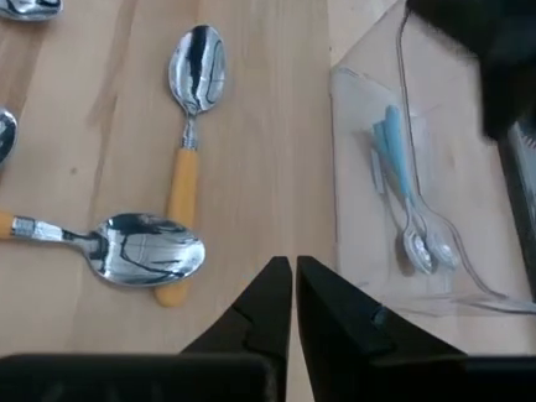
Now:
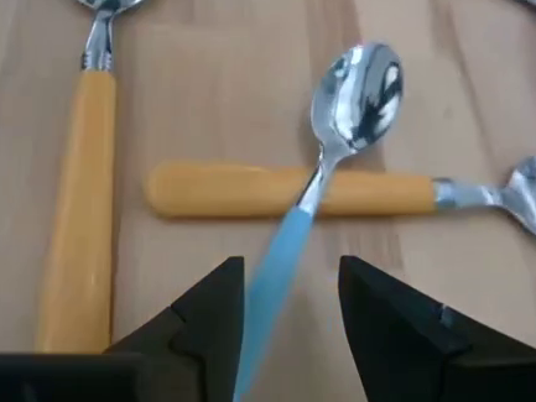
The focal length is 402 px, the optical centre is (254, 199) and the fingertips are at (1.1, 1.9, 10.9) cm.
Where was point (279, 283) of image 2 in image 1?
out of view
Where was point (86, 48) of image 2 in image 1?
out of view
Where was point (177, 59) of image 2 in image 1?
out of view
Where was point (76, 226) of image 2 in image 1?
out of view
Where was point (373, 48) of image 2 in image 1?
[2, 112]
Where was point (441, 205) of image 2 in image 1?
[17, 236]
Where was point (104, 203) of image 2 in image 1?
out of view
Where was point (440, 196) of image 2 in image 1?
[17, 229]
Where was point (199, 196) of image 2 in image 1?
out of view
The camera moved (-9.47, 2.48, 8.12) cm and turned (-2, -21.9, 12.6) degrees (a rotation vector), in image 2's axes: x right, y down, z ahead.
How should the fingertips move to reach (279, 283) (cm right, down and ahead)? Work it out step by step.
In image 1: out of view, so can't triangulate
Depth ~ 12.8 cm
Right of the camera = (x - centre x) * depth / focal length = (279 - 254) * 12.8 / 402 = 0.8 cm
Down from the camera = (y - centre y) * depth / focal length = (283 - 199) * 12.8 / 402 = 2.7 cm
Offset = (right, down, depth) - fingertips = (0.8, 2.7, 12.8) - (1.1, 1.9, 10.9) = (-0.3, 0.8, 1.9) cm
Is that point where the fingertips would close? maybe
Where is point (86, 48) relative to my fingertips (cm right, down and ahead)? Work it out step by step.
In image 1: out of view, so can't triangulate
Depth ~ 15.3 cm
Right of the camera = (x - centre x) * depth / focal length = (86 - 254) * 15.3 / 402 = -6.4 cm
Down from the camera = (y - centre y) * depth / focal length = (48 - 199) * 15.3 / 402 = -5.7 cm
Offset = (right, down, depth) - fingertips = (-6.4, -5.7, 15.3) - (1.1, 1.9, 10.9) = (-7.5, -7.6, 4.4) cm
Is that point where the fingertips would close? no
